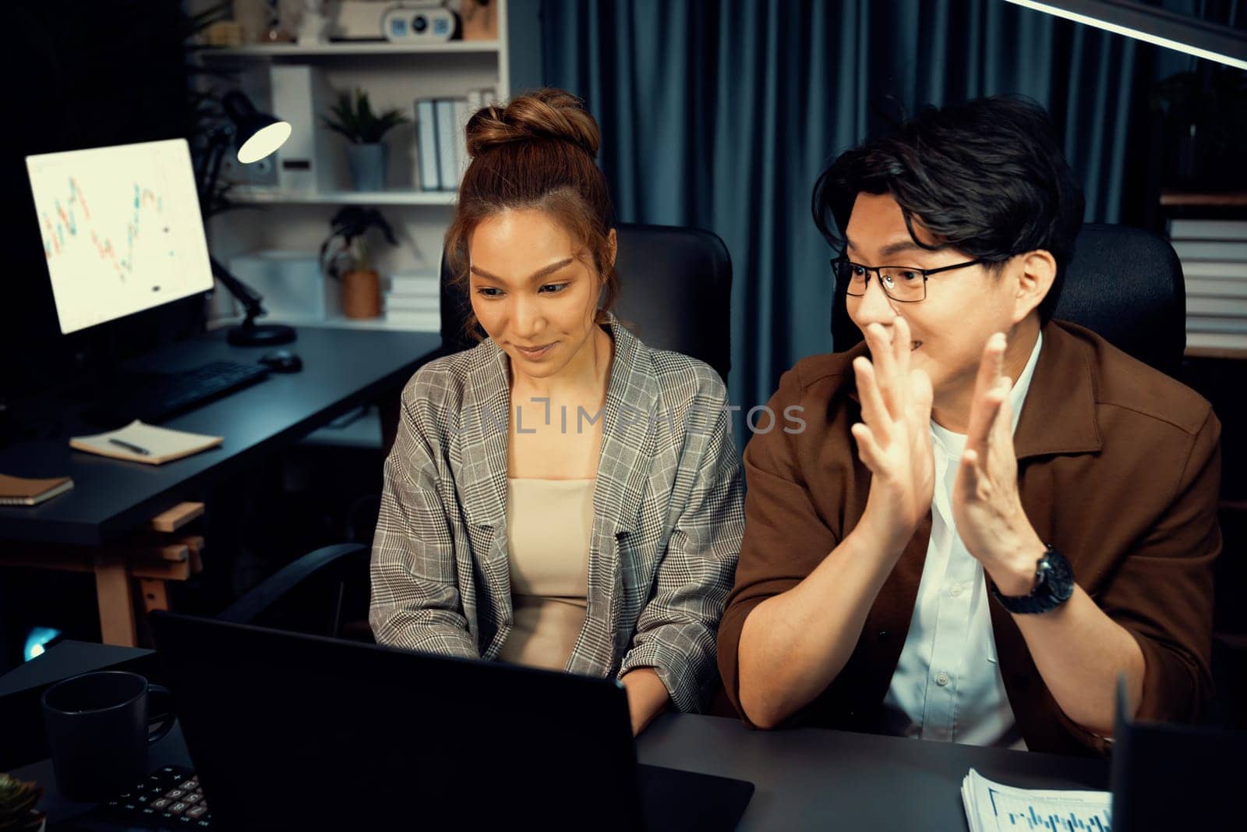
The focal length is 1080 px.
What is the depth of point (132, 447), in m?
1.87
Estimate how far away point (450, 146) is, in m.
2.88
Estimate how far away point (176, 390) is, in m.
2.19
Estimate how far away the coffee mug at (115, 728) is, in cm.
94.8
